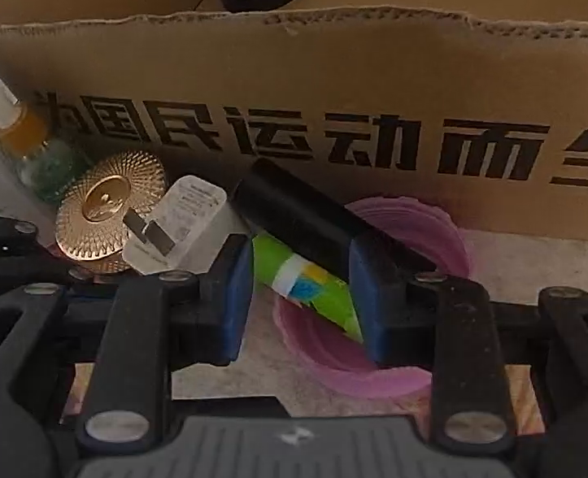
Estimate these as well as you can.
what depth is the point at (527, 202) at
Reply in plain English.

Approximately 20.1 cm.

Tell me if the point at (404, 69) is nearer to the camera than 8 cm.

no

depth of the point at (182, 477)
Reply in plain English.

5.3 cm, roughly.

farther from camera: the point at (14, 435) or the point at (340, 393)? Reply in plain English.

The point at (340, 393) is further away.

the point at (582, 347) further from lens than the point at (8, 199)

no

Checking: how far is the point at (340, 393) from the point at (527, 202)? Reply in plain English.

About 9.5 cm.

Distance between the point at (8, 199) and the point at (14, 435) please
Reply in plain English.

They're about 25.3 cm apart.

